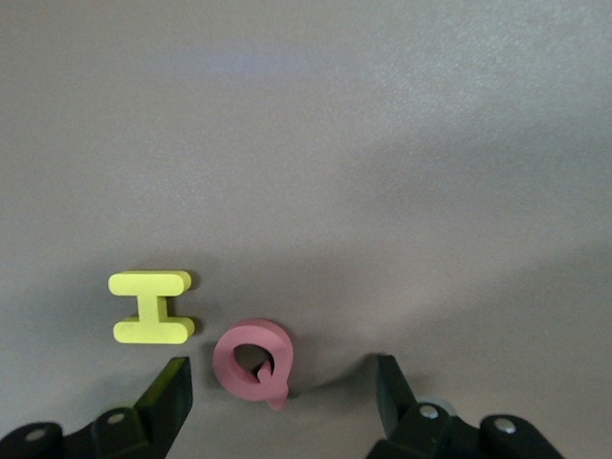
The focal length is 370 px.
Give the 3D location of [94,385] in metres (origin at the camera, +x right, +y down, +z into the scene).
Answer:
(-0.094, 0.068, 0.162)

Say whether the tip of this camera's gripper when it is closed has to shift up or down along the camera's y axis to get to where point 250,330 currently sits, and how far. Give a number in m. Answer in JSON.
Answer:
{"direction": "up", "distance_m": 0.021}

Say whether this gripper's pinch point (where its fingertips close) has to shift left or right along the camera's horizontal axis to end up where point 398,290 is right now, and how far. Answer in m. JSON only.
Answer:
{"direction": "right", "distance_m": 0.047}

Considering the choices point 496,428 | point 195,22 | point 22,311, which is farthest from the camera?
point 22,311

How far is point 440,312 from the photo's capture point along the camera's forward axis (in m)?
0.147

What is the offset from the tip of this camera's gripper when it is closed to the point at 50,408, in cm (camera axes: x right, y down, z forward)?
(-10.5, 2.0, 0.1)

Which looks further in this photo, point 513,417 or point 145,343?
point 145,343

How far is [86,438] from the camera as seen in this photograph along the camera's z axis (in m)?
0.105

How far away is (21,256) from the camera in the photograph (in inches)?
6.16

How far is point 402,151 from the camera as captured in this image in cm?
14.0

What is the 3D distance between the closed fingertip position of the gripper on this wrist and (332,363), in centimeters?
2.4

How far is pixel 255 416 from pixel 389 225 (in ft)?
0.327

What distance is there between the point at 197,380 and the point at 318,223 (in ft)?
0.281

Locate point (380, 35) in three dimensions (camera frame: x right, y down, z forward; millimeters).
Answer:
(26, -72, 135)

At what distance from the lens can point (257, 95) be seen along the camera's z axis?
14.1cm

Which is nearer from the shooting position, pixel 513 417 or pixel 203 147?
pixel 513 417

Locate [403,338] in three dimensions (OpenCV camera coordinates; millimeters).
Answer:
(38, 43, 150)

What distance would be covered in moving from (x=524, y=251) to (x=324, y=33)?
0.369ft

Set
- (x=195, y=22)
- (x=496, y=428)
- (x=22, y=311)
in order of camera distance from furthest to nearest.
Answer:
(x=22, y=311), (x=195, y=22), (x=496, y=428)

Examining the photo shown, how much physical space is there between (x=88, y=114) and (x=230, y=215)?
7.0cm

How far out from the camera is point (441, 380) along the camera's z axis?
0.151 metres

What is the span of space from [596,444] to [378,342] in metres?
0.098

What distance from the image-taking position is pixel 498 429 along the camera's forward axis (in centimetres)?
9.7

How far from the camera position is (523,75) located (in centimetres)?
13.4

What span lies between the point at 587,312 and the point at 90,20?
0.224 meters

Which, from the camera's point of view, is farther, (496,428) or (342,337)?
(342,337)

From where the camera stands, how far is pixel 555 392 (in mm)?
148
